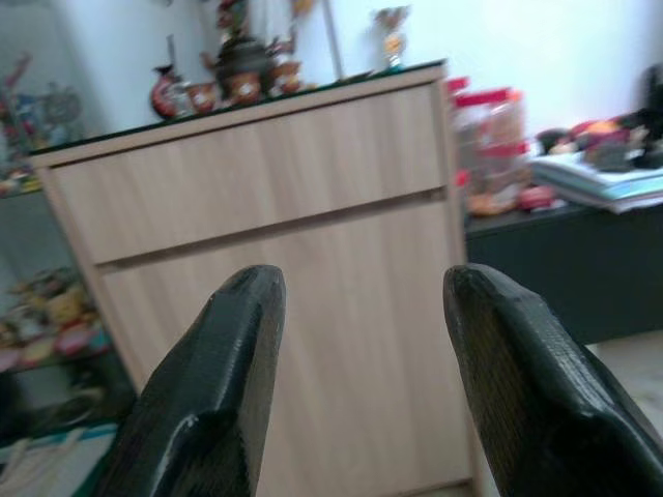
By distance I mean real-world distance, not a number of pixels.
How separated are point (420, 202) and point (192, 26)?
2.504 feet

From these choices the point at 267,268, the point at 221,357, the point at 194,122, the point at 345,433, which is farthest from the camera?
the point at 345,433

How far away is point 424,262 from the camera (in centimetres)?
68.1

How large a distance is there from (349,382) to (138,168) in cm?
49.0

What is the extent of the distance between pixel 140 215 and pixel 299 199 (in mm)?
235

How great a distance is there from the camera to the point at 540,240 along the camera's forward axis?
861 millimetres

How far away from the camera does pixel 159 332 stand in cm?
68.1

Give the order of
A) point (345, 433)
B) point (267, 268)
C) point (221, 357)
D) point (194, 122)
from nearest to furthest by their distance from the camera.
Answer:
point (221, 357) < point (267, 268) < point (194, 122) < point (345, 433)

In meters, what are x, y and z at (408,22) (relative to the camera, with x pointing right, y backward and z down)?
(0.188, -1.083, -0.578)

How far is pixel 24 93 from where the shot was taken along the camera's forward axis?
39.25 inches

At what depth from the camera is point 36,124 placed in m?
1.022

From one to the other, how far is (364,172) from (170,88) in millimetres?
632

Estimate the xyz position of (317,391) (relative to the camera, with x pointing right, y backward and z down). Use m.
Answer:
(-0.032, -0.747, 0.259)

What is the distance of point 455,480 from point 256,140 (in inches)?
30.38

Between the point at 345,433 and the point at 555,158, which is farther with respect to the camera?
the point at 555,158

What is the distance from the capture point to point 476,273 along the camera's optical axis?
0.089m

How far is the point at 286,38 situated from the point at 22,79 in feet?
2.143

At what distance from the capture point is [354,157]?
0.612 m

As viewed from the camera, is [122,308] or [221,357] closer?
[221,357]

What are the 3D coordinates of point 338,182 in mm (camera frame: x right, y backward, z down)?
(4, -621, -94)

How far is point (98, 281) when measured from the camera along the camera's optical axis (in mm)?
647

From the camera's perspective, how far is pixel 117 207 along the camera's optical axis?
1.999 feet

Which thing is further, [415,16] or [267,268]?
[415,16]
